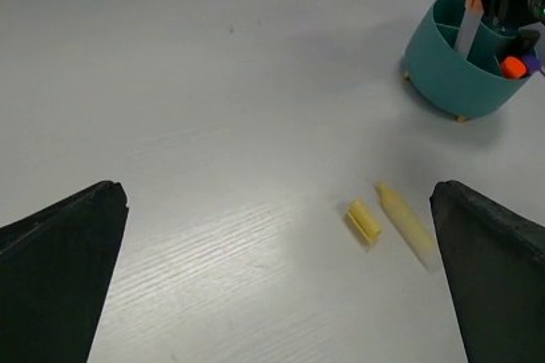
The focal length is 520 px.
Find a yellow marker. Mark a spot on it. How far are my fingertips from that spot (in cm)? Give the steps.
Where the fingertips would meet: pixel (276, 190), depth ≈ 14.9 cm
Yellow marker: pixel (416, 236), depth ≈ 52.4 cm
Forward = object depth - fingertip depth = 52.4 - 14.9 = 37.5 cm
Right of the fingertips ≈ 12.6 cm
Down from the fingertips ≈ 8.7 cm
Straight-line distance = sqrt(forward^2 + right^2 + down^2) = sqrt(37.5^2 + 12.6^2 + 8.7^2) = 40.5 cm
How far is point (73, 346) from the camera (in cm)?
11.8
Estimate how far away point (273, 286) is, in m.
0.448
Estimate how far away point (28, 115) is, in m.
0.471
